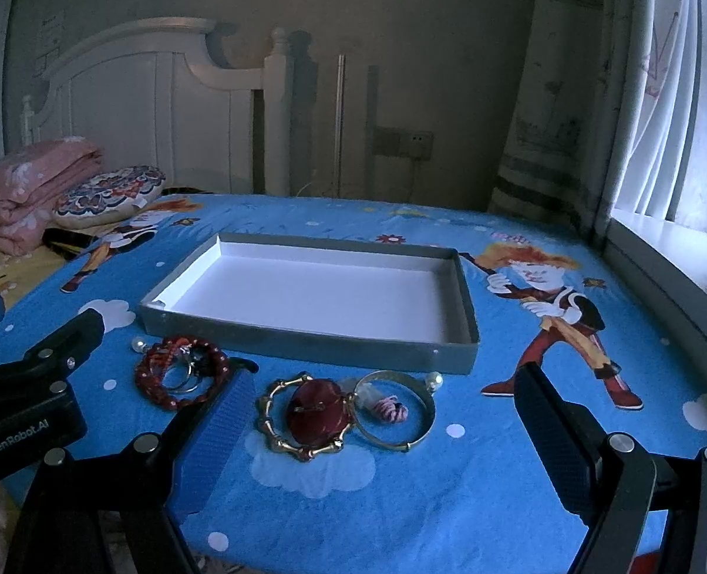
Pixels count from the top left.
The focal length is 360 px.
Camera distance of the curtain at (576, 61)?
Looks like 557 millimetres.

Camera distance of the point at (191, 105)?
Looks like 1020 millimetres.

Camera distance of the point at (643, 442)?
Looks like 193 millimetres.

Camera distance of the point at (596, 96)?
Looks like 514 millimetres.

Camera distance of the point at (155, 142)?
Looks like 1095 millimetres.

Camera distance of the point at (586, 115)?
Looks like 598 millimetres.

